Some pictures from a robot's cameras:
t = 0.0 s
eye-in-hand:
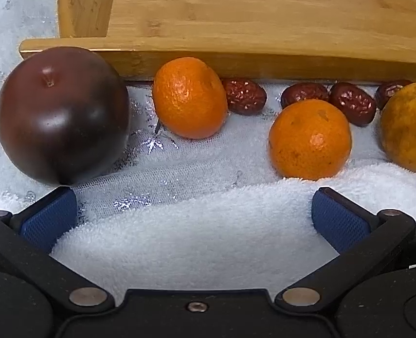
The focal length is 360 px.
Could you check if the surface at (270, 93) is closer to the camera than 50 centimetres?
yes
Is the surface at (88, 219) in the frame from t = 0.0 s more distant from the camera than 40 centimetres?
no
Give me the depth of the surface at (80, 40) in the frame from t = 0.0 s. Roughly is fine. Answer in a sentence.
From the look of it, the surface at (80, 40) in the frame from t = 0.0 s is 17 centimetres from the camera.
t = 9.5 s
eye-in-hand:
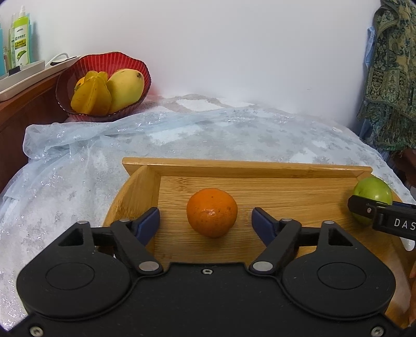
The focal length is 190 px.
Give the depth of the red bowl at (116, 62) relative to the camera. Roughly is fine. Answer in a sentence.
The camera is separated from the red bowl at (116, 62) by 39 centimetres.
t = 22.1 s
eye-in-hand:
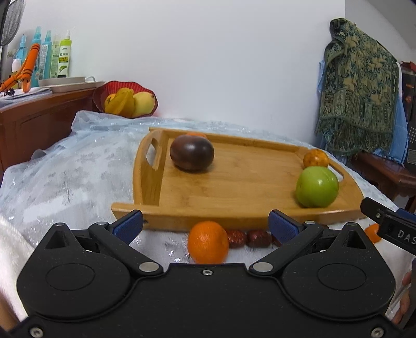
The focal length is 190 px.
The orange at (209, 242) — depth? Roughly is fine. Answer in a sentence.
Looking through the camera, the orange at (209, 242) is about 14 centimetres away.
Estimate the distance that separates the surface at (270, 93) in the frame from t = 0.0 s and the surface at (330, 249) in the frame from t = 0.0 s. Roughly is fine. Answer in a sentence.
From the surface at (270, 93) in the frame from t = 0.0 s to the surface at (330, 249) in the frame from t = 0.0 s it is 10 centimetres.
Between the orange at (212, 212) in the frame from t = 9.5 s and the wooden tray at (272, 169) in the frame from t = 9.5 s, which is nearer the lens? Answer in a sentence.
Between the wooden tray at (272, 169) in the frame from t = 9.5 s and the orange at (212, 212) in the frame from t = 9.5 s, the one that comes first in depth is the orange.
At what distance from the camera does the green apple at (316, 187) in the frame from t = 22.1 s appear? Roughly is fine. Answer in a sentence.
The scene depth at the green apple at (316, 187) in the frame from t = 22.1 s is 21 centimetres.
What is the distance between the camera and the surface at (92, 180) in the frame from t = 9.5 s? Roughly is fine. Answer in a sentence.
From the lens, the surface at (92, 180) in the frame from t = 9.5 s is about 20 centimetres away.
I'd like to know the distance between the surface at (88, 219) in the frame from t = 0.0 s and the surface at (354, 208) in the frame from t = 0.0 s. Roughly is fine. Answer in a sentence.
The estimated distance from the surface at (354, 208) in the frame from t = 0.0 s to the surface at (88, 219) in the frame from t = 0.0 s is 10 centimetres.
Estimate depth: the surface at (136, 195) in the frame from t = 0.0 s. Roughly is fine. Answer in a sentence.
Looking through the camera, the surface at (136, 195) in the frame from t = 0.0 s is about 16 centimetres away.
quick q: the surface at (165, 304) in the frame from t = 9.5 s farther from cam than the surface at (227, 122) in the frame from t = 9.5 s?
no
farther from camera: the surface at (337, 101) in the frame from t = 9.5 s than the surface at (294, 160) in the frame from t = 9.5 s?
yes
